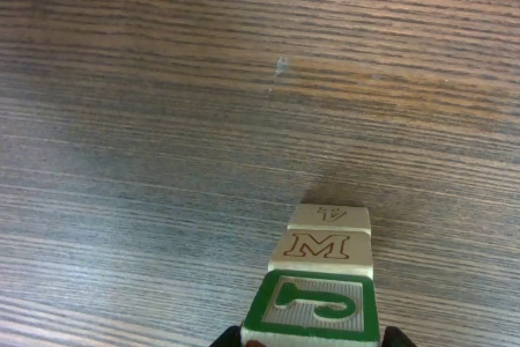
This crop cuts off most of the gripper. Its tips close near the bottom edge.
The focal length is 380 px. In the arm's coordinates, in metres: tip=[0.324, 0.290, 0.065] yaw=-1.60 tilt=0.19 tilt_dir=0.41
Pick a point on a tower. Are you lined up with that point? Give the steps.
Tower: at (324, 245)
Going straight down, the gripper lands at: (313, 345)
Gap right in the image: about 0.001 m
Gap up in the image: about 0.016 m
Image right, in the arm's axes = (cos(yaw), sin(yaw)) = (cos(-1.60), sin(-1.60)) = (-0.029, -1.000)
Image up, in the arm's axes = (-sin(yaw), cos(yaw)) = (1.000, -0.029)
Move = gap right * image right + gap up * image up = 0.001 * (-0.029, -1.000) + 0.016 * (1.000, -0.029) = (0.016, -0.001) m
Target = tip + move = (0.324, 0.290) + (0.016, -0.001) = (0.340, 0.289) m
Distance to move = sqrt(0.016^2 + (-0.001)^2) = 0.016 m
Lined up (within 0.02 m)? 0.016 < 0.02, so yes
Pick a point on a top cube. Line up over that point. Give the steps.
Top cube: at (312, 303)
Going straight down, the gripper lands at: (313, 345)
Gap right in the image: about 0.000 m
Gap up in the image: about 0.013 m
Image right, in the arm's axes = (cos(yaw), sin(yaw)) = (cos(-1.60), sin(-1.60)) = (-0.029, -1.000)
Image up, in the arm's axes = (-sin(yaw), cos(yaw)) = (1.000, -0.029)
Move = gap right * image right + gap up * image up = 0.000 * (-0.029, -1.000) + 0.013 * (1.000, -0.029) = (0.013, 0.000) m
Target = tip + move = (0.324, 0.290) + (0.013, 0.000) = (0.337, 0.290) m
Distance to move = sqrt(0.013^2 + 0.000^2) = 0.013 m
Already lined up (within 0.02 m)? 0.013 < 0.02, so yes
